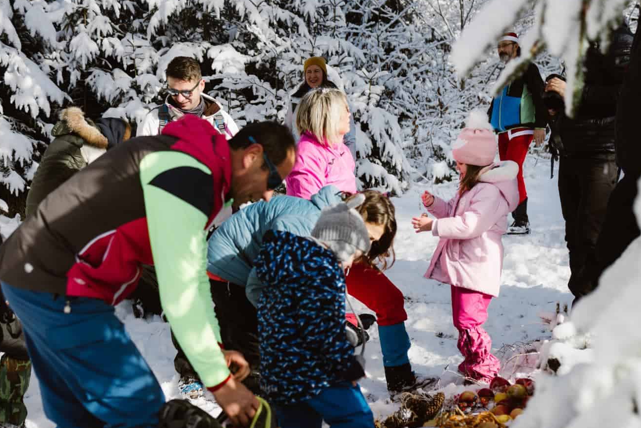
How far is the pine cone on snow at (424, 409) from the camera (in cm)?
318.6
